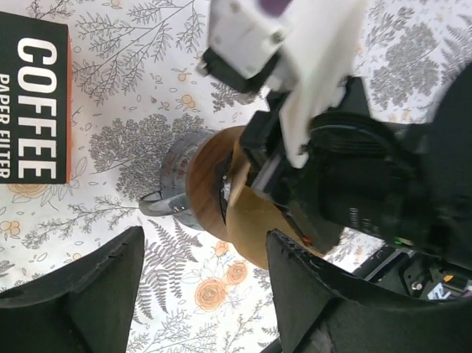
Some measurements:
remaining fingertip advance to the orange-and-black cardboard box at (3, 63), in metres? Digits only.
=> 0.150
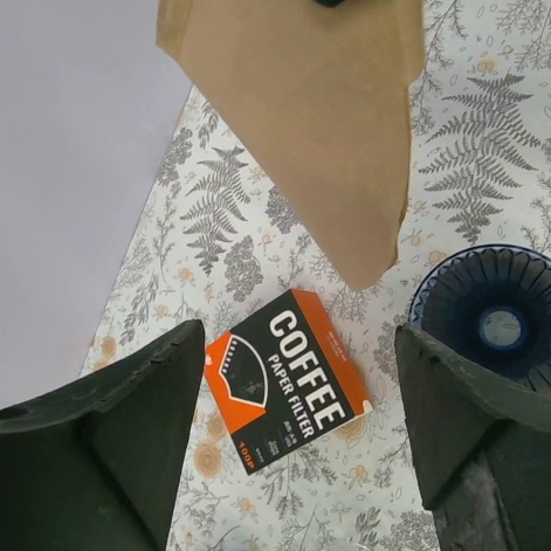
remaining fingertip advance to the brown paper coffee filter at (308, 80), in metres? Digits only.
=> 0.018
